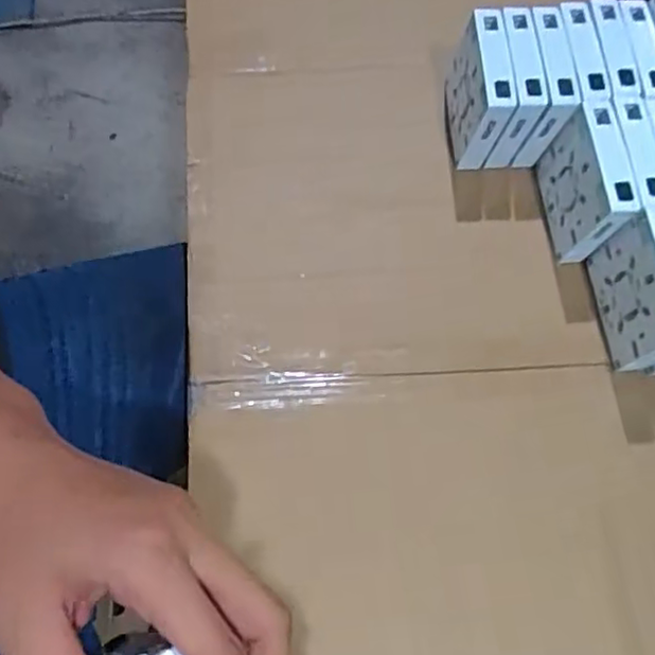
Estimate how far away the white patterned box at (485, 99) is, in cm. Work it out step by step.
Edge pixels: (475, 9), (483, 165)
True size: about 12.1 cm
Apparent size = sqrt((483 - 475)^2 + (165 - 9)^2) = 156 px
Focal length: about 680 px
Depth = focal length * true size / apparent size = 680 * 12.1 / 156 = 52.7 cm
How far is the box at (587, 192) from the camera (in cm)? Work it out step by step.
Edge pixels: (607, 102), (559, 262)
True size: about 12.0 cm
Apparent size = sqrt((607 - 559)^2 + (262 - 102)^2) = 167 px
Depth = focal length * true size / apparent size = 680 * 12.0 / 167 = 48.9 cm
